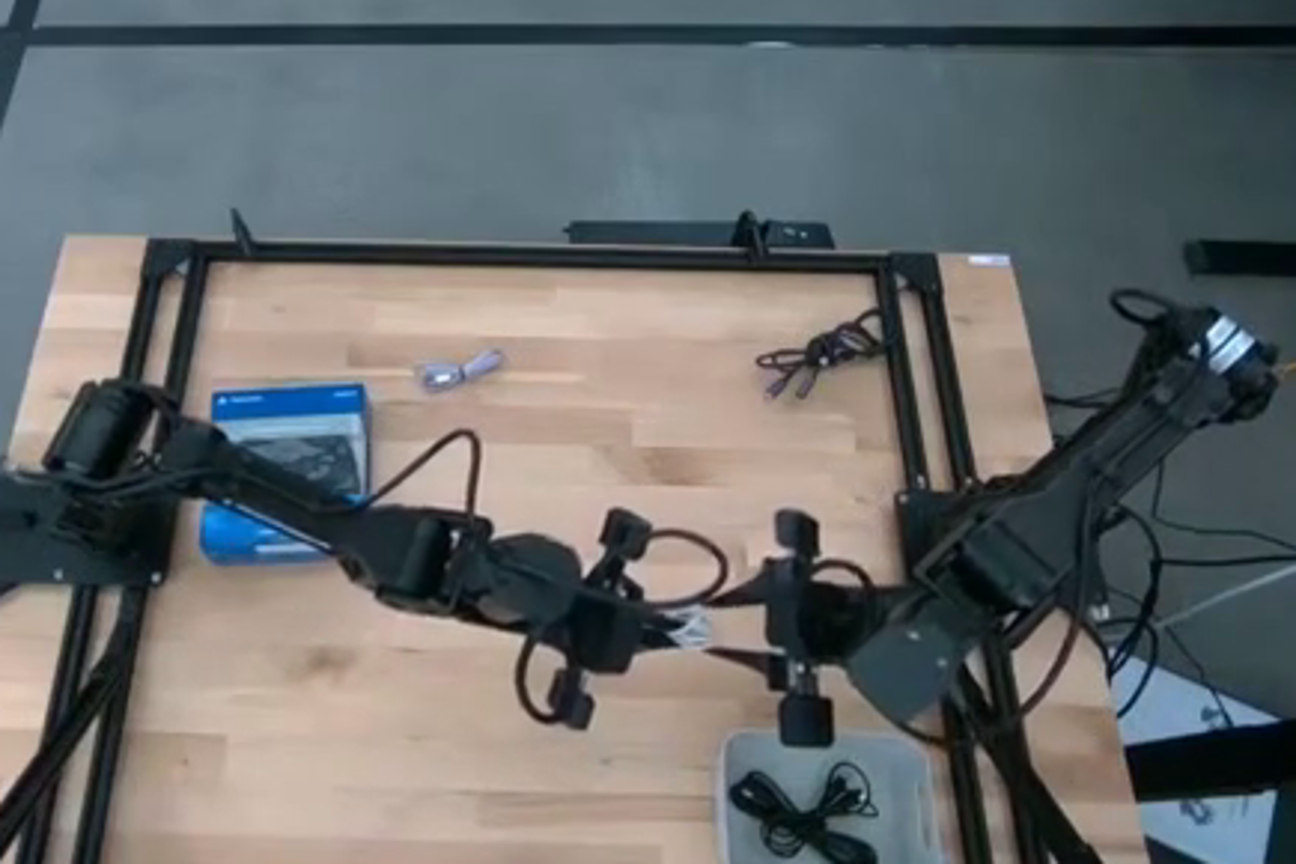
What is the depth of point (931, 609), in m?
0.658
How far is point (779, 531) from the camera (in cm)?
76.3
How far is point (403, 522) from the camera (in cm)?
72.5
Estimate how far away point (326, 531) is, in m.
0.701
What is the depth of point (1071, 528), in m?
0.653
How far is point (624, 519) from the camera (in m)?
0.760
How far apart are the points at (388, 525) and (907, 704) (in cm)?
38.2
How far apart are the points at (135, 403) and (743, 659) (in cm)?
51.7
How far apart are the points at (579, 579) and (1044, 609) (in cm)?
33.4
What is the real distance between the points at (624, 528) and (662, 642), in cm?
11.3
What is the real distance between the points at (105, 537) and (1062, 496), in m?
0.812
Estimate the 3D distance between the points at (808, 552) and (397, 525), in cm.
32.6
